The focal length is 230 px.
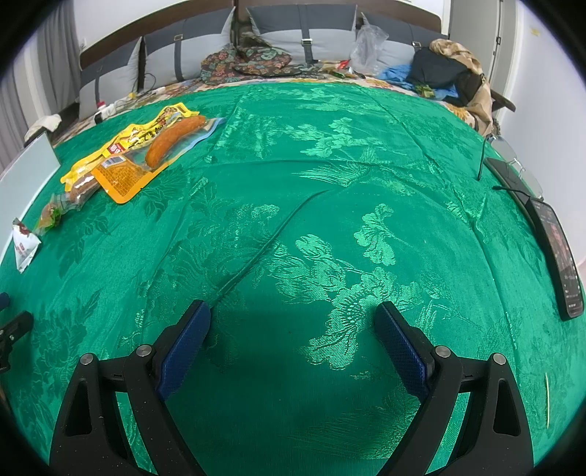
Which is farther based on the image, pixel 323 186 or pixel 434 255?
pixel 323 186

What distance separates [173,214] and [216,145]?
0.11 meters

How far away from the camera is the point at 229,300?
0.12 m

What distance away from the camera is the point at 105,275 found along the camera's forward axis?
12.8 cm

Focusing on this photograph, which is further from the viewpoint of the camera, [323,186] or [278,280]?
[323,186]

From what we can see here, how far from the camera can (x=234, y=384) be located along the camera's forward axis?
93 mm

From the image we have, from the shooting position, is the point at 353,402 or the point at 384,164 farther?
the point at 384,164

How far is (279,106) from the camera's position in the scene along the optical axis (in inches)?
11.97

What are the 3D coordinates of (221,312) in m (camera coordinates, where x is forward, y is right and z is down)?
(0.117, -0.038, 0.039)

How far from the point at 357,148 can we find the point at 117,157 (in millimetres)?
280

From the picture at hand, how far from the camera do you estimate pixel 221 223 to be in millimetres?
156

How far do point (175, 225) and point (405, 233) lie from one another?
17.0 cm

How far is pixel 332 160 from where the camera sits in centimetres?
20.3

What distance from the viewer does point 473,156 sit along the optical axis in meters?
0.24

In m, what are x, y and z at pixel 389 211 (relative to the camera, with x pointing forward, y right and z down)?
(0.162, 0.076, -0.024)

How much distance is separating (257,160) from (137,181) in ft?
0.42

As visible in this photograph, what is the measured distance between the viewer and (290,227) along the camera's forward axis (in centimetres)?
15.3

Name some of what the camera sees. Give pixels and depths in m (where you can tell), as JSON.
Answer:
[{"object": "sausage pack", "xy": [161, 154], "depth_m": 0.208}, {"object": "white pack", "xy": [24, 247]}, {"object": "phone", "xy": [559, 253]}]
